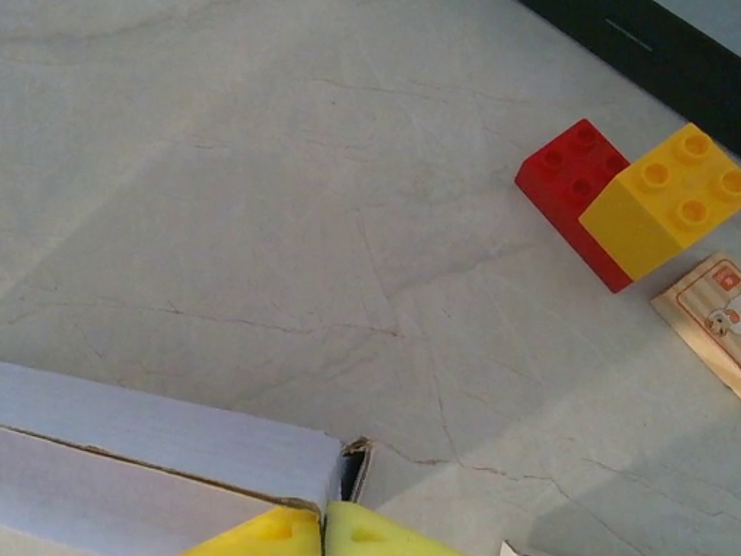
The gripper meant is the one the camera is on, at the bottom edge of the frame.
### left/right + up/down from the gripper's centerline to the yellow block @ (x=670, y=200)
(in cm)
right 11 cm / up 3 cm

### The red block @ (x=568, y=183) is the target. How far do I shift sideways and vertically to align in cm?
right 10 cm / up 2 cm

### How far must I translate sideways so my jaws align with the picture tile @ (x=728, y=331) in cm?
right 15 cm

### Along the approach direction, how far must the gripper still advance to reach the yellow block @ (x=670, y=200) in cm?
~11 cm

### How much reach is still needed along the approach axis to get level with the picture tile @ (x=728, y=331) in cm?
~12 cm

### Where along the depth axis is the red block @ (x=568, y=183), counting from the camera in cm?
~22 cm

